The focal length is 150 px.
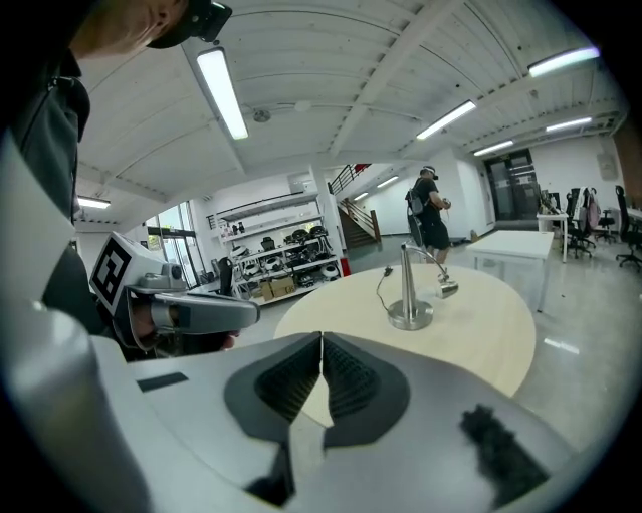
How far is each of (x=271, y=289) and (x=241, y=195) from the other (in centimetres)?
672.8

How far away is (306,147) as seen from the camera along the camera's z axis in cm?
271.4

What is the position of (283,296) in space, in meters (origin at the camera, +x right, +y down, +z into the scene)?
(-0.671, 0.723, 2.636)

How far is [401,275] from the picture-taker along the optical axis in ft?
2.707

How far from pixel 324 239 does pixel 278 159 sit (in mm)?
2020

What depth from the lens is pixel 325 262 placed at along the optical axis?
2738 mm

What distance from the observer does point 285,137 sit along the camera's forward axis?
223.4 cm

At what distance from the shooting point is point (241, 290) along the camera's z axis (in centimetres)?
300.9

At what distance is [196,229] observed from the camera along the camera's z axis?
21.691 feet

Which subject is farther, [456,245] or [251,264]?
[456,245]

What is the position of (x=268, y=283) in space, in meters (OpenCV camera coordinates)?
(-0.927, 0.479, 2.585)

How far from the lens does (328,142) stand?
267.1 centimetres

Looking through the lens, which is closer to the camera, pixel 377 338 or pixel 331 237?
pixel 377 338

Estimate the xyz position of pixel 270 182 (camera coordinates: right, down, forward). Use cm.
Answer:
(-266.0, -393.4, 736.5)

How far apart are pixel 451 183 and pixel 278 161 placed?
15.220 ft

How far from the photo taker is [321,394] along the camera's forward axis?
26.7 centimetres

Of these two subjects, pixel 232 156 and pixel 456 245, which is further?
pixel 456 245

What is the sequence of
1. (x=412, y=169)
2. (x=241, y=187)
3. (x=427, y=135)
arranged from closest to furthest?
1. (x=427, y=135)
2. (x=412, y=169)
3. (x=241, y=187)

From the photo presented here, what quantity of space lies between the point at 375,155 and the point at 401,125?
108.4cm

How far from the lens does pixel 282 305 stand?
2.660m

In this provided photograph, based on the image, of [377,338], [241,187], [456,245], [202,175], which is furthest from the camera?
[241,187]

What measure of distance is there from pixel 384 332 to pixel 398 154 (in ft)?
15.683

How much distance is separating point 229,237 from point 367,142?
3486 mm
